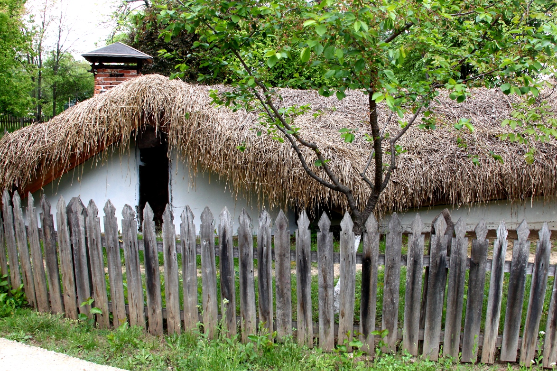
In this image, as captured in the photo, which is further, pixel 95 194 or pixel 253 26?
pixel 95 194

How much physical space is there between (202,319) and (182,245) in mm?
706

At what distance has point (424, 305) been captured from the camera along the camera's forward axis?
3.55m

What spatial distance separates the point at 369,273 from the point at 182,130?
388 centimetres

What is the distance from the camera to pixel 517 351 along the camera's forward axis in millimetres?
3526

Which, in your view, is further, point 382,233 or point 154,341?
point 382,233

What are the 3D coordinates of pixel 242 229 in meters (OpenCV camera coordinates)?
(-0.29, 0.36, 3.46)

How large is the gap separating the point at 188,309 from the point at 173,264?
1.37 ft

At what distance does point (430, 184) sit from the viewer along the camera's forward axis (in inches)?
273

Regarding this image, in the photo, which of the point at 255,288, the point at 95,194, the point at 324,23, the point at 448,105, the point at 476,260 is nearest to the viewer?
the point at 324,23

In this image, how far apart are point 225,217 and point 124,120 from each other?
10.9 ft

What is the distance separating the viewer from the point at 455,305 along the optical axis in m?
3.40

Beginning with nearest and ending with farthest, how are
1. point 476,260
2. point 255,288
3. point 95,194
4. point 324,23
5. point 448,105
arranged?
point 324,23, point 476,260, point 255,288, point 95,194, point 448,105

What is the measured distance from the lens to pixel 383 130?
4032 millimetres

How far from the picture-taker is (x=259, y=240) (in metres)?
3.52

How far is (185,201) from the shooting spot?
23.4 ft

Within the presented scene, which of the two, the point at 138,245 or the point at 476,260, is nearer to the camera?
the point at 476,260

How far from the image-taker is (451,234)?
3.33 meters

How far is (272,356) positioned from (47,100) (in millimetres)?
31438

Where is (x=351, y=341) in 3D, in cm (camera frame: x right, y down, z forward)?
(60, 127, 348)

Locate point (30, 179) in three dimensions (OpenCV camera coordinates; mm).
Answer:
(-3484, -98, 6123)

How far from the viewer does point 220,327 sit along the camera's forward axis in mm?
3752

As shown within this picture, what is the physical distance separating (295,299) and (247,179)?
85.8 inches
